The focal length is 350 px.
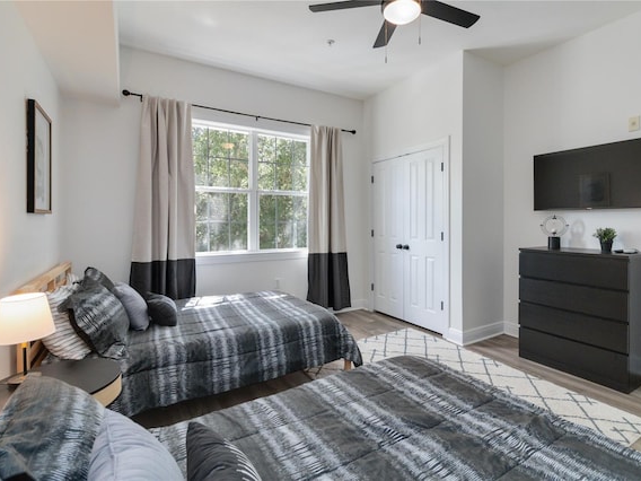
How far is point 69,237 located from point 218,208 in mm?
1400

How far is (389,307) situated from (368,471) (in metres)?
3.64

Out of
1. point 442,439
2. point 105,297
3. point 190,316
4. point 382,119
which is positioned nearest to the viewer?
point 442,439

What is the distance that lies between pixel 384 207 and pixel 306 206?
1023mm

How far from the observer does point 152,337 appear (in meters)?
2.33

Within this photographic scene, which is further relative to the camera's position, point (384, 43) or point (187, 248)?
point (187, 248)

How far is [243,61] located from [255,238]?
6.33ft

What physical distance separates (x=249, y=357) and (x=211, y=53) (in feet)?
9.80

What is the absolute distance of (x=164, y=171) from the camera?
3521mm

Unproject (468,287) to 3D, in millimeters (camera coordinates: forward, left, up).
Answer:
(3609, -1545, -486)

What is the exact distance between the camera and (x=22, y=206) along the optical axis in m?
2.12

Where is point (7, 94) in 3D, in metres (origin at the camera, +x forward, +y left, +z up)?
(1.87, 1.62, 0.76)

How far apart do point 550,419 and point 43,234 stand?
3193 millimetres

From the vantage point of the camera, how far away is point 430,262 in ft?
13.0

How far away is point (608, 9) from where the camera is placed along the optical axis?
9.14ft

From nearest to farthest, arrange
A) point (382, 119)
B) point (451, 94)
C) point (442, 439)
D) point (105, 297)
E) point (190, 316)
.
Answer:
point (442, 439) < point (105, 297) < point (190, 316) < point (451, 94) < point (382, 119)

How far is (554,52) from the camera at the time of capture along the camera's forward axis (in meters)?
3.39

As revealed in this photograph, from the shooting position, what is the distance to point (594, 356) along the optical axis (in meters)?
2.67

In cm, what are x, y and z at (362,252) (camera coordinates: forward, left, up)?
(497, -61, -17)

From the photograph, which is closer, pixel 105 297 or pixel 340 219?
pixel 105 297

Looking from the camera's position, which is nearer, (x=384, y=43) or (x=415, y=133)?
(x=384, y=43)

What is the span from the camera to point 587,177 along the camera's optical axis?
3.04 m

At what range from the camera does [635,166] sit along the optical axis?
2.74 metres
